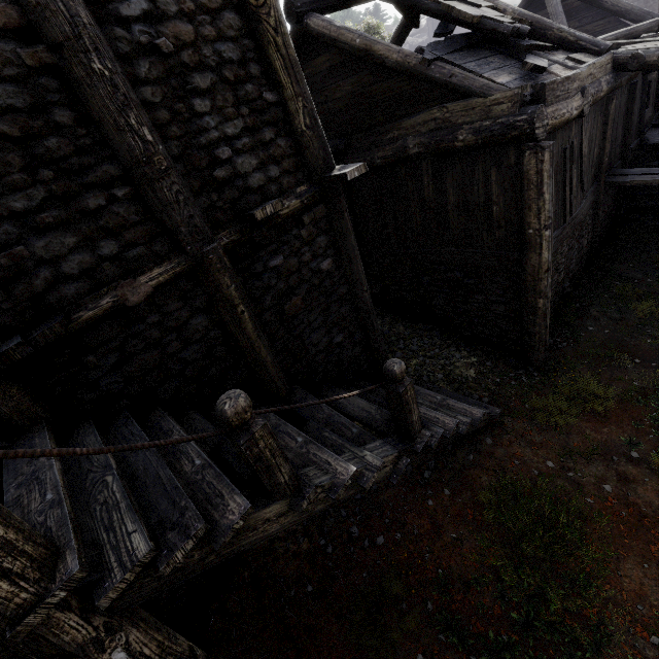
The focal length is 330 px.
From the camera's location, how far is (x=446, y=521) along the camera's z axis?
218 inches

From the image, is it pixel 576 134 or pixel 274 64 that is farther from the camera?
pixel 576 134

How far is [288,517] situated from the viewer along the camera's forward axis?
3092 mm

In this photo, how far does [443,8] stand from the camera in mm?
6109

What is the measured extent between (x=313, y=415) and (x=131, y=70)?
479 cm

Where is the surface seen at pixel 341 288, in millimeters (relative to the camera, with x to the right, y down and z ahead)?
(224, -770, 6234)

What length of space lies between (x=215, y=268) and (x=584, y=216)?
30.4 feet

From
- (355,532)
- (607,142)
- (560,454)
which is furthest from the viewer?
(607,142)

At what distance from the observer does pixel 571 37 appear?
7926 millimetres

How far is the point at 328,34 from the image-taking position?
7020 millimetres

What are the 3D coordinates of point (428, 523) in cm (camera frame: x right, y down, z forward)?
(168, 327, 556)

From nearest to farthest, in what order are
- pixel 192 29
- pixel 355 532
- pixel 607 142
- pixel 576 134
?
1. pixel 192 29
2. pixel 355 532
3. pixel 576 134
4. pixel 607 142

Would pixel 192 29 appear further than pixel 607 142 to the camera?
No

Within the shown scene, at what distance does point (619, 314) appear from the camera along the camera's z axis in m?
8.30

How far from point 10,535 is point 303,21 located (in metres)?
9.59

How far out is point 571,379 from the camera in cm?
709

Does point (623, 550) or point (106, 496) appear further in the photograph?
point (623, 550)

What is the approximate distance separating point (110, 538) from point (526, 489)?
5463 millimetres

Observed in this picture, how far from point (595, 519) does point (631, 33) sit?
13.7 m

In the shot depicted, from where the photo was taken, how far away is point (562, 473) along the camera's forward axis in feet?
18.5

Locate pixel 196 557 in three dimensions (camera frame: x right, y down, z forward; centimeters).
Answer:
(-101, 173, 249)

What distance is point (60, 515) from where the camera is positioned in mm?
2234

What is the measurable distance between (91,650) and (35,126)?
4184mm
